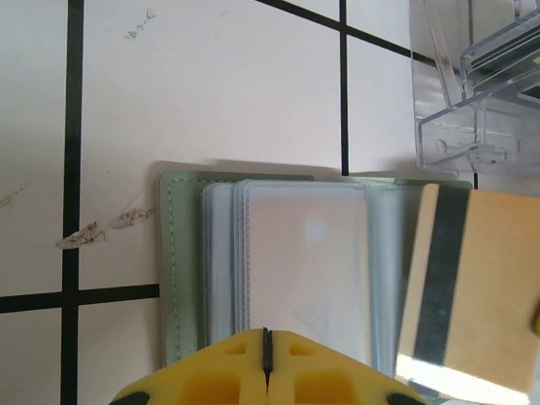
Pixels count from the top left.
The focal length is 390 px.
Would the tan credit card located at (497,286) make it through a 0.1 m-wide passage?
Yes.
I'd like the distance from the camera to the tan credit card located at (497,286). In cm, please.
15
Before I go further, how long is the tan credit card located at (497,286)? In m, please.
0.08
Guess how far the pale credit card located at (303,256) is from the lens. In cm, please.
13
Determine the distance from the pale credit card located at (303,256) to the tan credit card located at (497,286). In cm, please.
8
